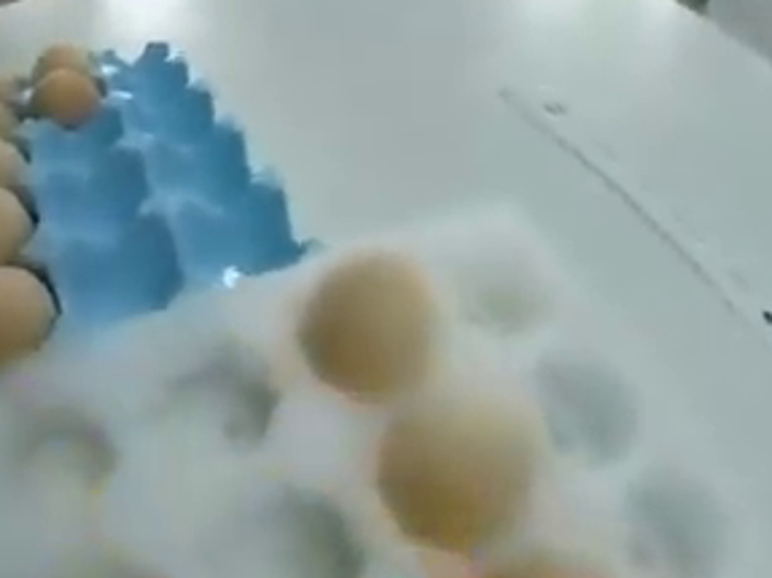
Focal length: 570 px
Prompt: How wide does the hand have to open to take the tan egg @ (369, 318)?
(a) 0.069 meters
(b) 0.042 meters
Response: b

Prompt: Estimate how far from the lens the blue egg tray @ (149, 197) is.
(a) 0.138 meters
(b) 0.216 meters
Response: b

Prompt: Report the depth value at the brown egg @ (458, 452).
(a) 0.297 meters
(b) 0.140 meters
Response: b

